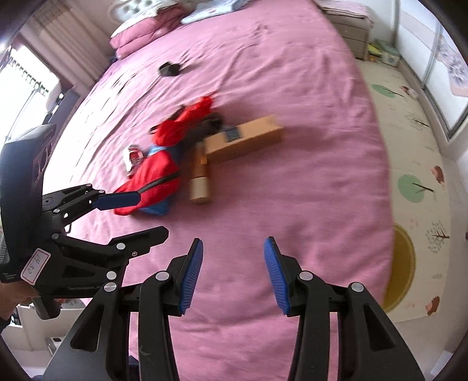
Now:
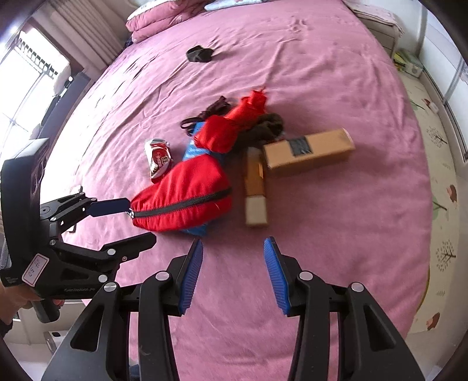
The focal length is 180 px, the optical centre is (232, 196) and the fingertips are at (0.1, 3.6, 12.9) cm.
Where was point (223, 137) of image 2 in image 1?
[172, 136]
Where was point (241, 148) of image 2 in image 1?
[192, 143]
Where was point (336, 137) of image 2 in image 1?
[264, 122]
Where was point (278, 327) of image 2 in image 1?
[224, 291]
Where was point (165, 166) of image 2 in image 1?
[138, 164]
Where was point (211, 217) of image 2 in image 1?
[163, 197]
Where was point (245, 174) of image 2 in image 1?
[193, 162]
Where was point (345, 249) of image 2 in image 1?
[280, 217]
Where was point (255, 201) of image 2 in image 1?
[197, 181]
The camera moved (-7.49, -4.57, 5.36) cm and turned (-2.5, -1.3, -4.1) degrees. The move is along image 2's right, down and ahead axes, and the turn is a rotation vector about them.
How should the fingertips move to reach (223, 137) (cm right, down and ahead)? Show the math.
Match in image 1: (172, 136)
Lens distortion: too large to triangulate
Depth by eye ~ 21.0 cm
Right of the camera ~ -1.1 cm
Down from the camera ~ -7.2 cm
From the fingertips = (right, down, depth) - fingertips = (-1.1, -7.2, 21.0) - (0.1, 3.6, 12.9) = (-1.2, -10.8, 8.1) cm
Between the fingers? no
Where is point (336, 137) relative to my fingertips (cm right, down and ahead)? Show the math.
Match in image 1: (264, 122)
Lens distortion: too large to triangulate
Depth by eye ~ 20.6 cm
Right of the camera ~ 14.1 cm
Down from the camera ~ -8.1 cm
From the fingertips = (right, down, depth) - fingertips = (14.1, -8.1, 20.6) - (0.1, 3.6, 12.9) = (14.0, -11.7, 7.7) cm
Between the fingers? no
